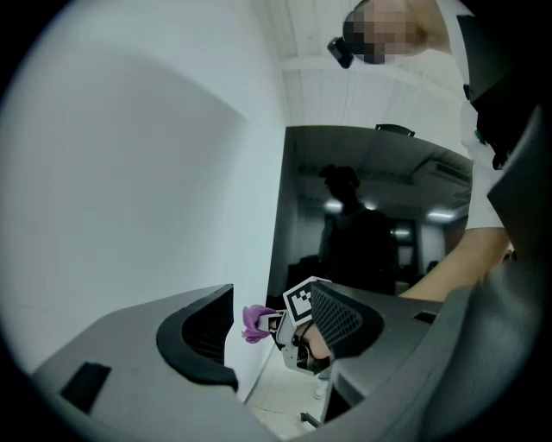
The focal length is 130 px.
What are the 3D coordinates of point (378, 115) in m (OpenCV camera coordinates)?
(1.339, -1.359, 1.154)

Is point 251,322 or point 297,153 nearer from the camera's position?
point 251,322

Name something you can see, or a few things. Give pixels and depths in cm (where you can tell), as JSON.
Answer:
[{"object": "reflecting screen", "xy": [370, 217]}, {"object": "cloth", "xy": [254, 322], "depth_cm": 23.1}]

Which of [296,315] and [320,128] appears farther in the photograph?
[320,128]

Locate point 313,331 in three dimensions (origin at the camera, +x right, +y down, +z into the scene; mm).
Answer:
(59, 175, 161)

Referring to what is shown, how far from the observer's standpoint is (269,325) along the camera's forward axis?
21.7 centimetres

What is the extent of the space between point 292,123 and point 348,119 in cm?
76.8

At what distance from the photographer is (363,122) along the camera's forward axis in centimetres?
132.3

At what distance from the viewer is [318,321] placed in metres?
0.079

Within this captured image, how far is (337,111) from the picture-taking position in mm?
1290

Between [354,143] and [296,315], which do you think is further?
[354,143]

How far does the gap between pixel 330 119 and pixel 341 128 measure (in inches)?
57.09

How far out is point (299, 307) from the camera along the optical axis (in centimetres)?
18.3

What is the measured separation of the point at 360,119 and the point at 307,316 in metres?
2.159

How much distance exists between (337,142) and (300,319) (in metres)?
0.542

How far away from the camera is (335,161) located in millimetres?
398

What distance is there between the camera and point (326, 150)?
41.8 centimetres

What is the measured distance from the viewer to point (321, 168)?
0.404 m
